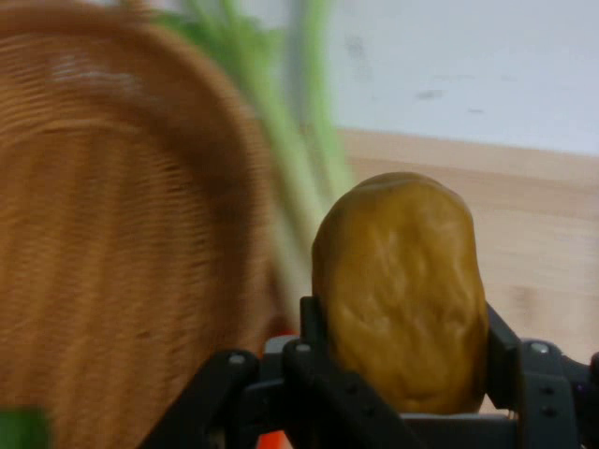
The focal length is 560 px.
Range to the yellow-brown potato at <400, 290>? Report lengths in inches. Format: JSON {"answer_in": 5.7}
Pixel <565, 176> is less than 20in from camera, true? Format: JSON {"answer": true}
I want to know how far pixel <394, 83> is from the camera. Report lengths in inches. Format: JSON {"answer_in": 16.4}
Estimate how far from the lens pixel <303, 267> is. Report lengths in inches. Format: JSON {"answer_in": 12.7}
